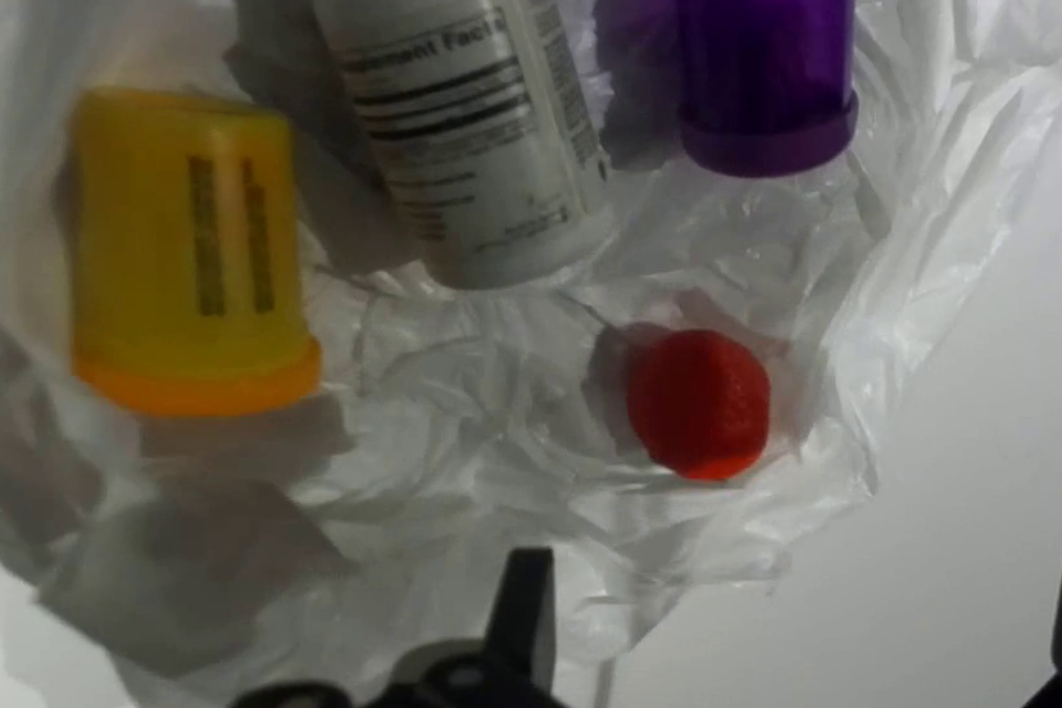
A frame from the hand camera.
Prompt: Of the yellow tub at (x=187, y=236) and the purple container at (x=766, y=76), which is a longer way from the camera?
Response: The purple container sits farther back.

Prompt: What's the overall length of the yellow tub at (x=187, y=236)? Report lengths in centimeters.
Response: It's 6.2 cm long.

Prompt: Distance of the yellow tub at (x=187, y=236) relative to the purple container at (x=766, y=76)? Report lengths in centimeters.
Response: 13.5 cm or so.

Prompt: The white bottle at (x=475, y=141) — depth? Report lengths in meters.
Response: Looks like 0.183 m.

